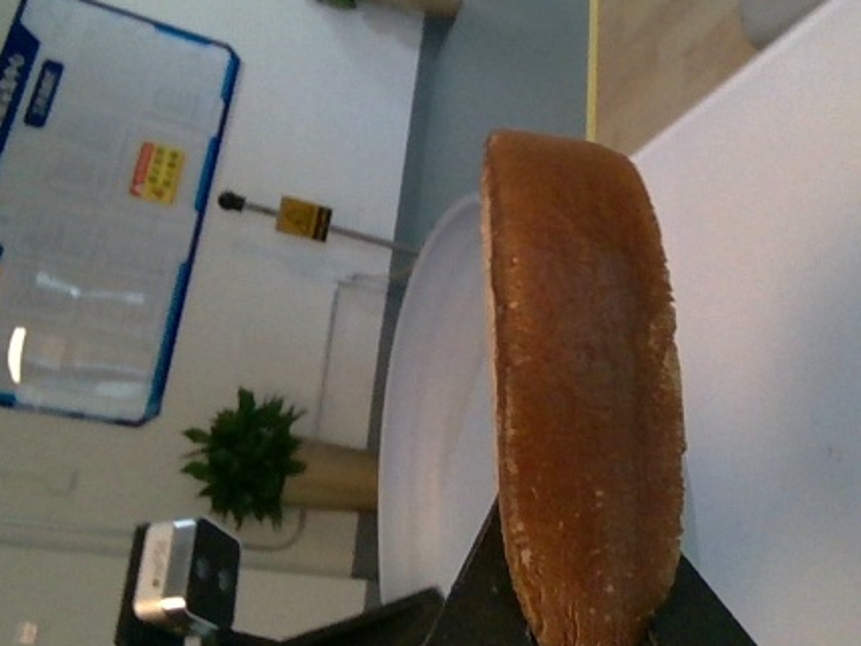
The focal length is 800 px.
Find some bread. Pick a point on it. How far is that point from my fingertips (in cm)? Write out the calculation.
Where the fingertips would meet: at (562, 495), depth: about 10.0 cm
Bread: at (582, 300), depth: about 8.0 cm
Ahead = object depth - fingertip depth = 8.0 - 10.0 = -2.0 cm
Right of the fingertips: about 0.0 cm
Down from the fingertips: about -2.4 cm
Total distance = sqrt(ahead^2 + right^2 + down^2) = sqrt((-2.0)^2 + 0.0^2 + (-2.4)^2) = 3.1 cm
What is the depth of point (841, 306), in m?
0.552
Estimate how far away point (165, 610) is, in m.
0.297
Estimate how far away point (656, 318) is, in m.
0.081
